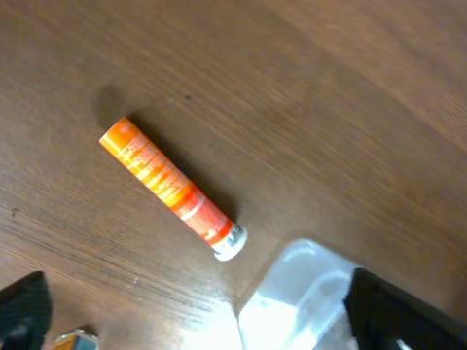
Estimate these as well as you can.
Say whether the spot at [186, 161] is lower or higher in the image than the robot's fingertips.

higher

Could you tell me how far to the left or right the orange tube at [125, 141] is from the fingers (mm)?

56 mm to the left

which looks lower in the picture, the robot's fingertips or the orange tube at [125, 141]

the robot's fingertips

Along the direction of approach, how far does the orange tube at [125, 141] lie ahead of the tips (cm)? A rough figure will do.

about 15 cm

